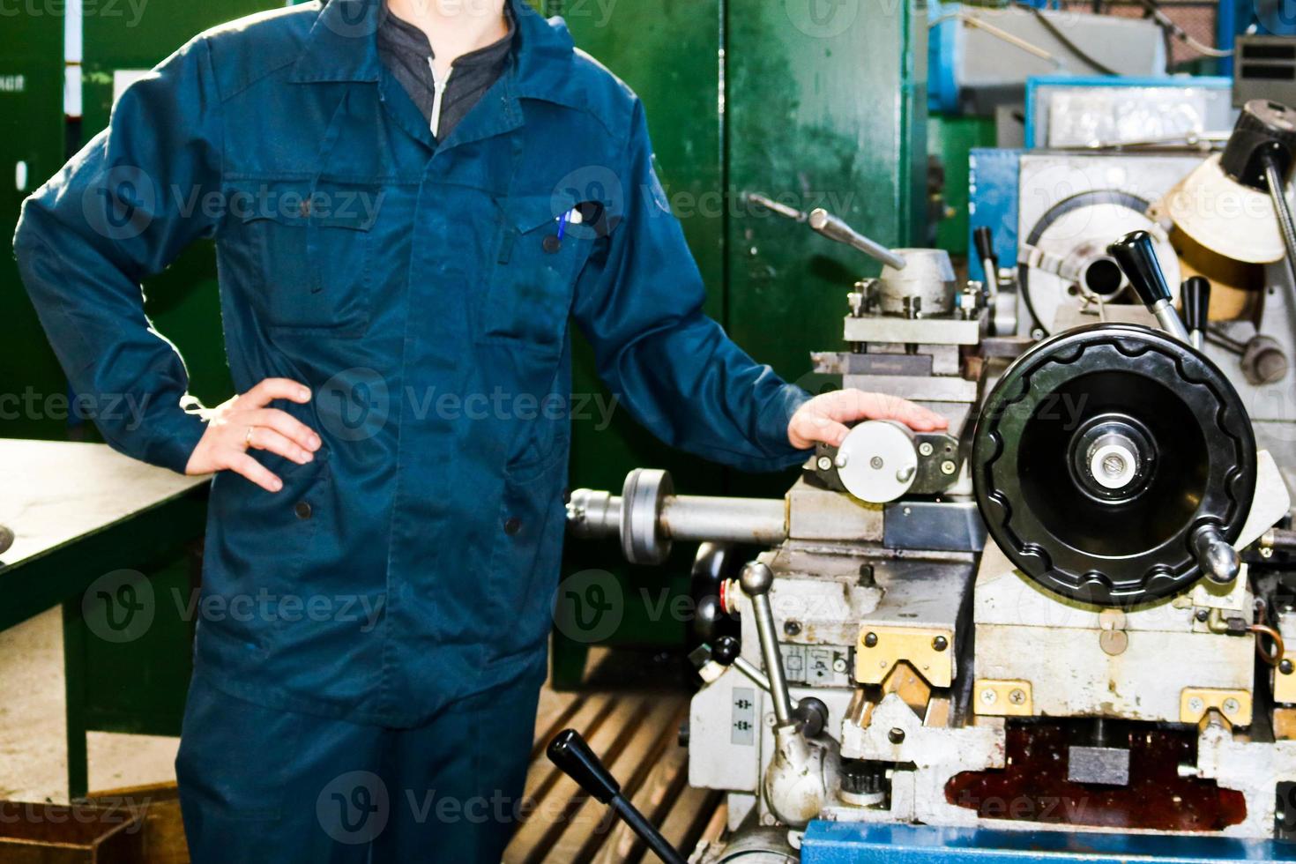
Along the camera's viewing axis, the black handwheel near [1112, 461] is 1.8m out.
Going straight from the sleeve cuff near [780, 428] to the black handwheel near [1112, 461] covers 0.4m.
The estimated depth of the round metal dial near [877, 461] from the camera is 2.0m.
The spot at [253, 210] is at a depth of 2.0m.
